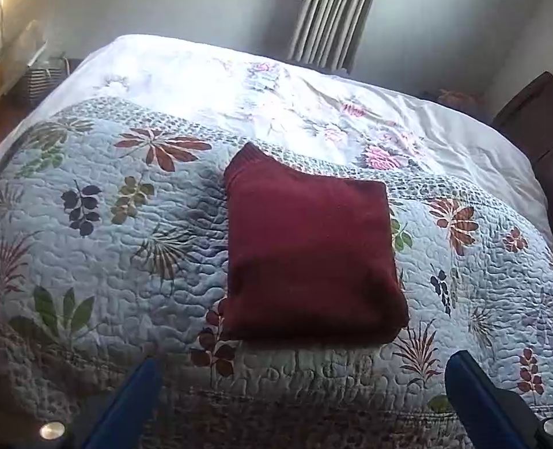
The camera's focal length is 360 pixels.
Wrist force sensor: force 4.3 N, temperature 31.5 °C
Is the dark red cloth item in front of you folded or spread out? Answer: Folded
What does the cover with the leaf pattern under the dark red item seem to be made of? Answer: Quilted fabric
Pick the farther one: the surface at (512, 136) or the surface at (223, 418). Answer: The surface at (512, 136)
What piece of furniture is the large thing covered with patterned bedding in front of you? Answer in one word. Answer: Bed
Report the depth value at the folded dark red garment at pixel (312, 258). Answer: 0.433 m
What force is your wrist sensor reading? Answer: My wrist sensor is reading a force of 4.3 N.
